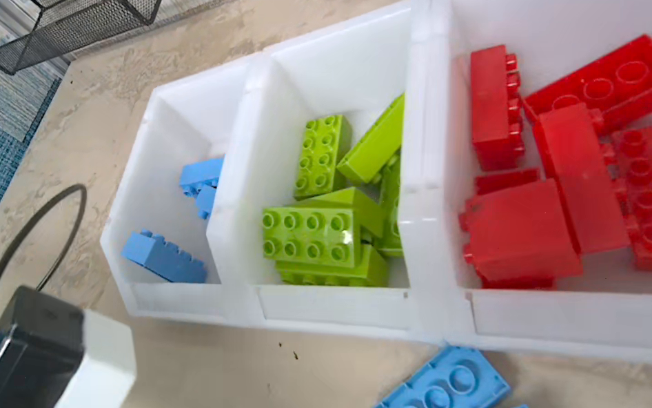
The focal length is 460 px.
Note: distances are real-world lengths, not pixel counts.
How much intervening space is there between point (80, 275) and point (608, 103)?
46.0cm

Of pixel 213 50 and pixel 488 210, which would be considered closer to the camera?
pixel 488 210

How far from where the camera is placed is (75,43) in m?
0.51

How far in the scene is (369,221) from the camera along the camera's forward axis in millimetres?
291

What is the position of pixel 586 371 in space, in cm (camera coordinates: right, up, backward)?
(11.8, -7.2, -24.8)

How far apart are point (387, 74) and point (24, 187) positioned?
557mm

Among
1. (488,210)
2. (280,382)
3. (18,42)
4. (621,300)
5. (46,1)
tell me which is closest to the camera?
(621,300)

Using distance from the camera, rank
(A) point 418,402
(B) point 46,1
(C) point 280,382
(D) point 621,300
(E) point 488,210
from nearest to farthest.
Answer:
1. (D) point 621,300
2. (E) point 488,210
3. (A) point 418,402
4. (C) point 280,382
5. (B) point 46,1

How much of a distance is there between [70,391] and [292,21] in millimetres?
411

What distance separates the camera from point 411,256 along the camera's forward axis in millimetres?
234

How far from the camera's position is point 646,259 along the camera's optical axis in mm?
240

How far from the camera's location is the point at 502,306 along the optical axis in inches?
9.02

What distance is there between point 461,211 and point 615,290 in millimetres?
79

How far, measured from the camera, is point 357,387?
11.30 inches

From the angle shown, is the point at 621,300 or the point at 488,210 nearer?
the point at 621,300

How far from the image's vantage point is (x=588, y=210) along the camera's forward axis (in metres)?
0.24

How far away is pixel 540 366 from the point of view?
0.840ft

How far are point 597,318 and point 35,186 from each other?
25.52 inches

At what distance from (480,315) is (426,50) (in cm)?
13.3

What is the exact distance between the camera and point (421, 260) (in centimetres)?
23.2

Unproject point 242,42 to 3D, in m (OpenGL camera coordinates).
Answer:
(-0.094, 0.168, -0.503)

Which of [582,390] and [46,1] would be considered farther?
[46,1]

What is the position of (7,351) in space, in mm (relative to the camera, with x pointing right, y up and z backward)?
(-96, -42, -127)
